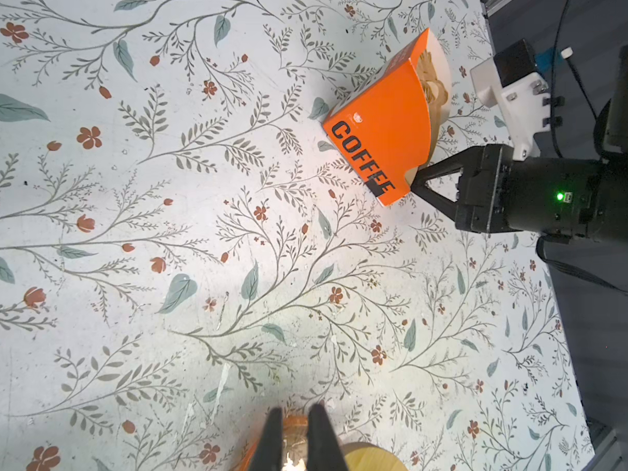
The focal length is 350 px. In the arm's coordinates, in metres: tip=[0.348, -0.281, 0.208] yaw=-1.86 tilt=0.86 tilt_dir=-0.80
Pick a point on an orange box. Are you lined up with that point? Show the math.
Orange box: at (381, 130)
Going straight down, the gripper lands at: (162, 364)
Offset right in the image ≈ 0.168 m
Offset up in the image ≈ 0.189 m
Image right, in the arm's axes = (cos(yaw), sin(yaw)) = (cos(-1.86), sin(-1.86)) = (-0.285, -0.958)
Image up, in the arm's axes = (-sin(yaw), cos(yaw)) = (0.958, -0.285)
Move = offset right × image right + offset up × image up = 0.168 × (-0.285, -0.958) + 0.189 × (0.958, -0.285) = (0.133, -0.215) m
Target = tip + move = (0.348, -0.281) + (0.133, -0.215) = (0.481, -0.496) m
Distance to move = √(0.133² + (-0.215)²) = 0.253 m
Lined up (within 0.02 m)? 0.253 ≥ 0.02, so no
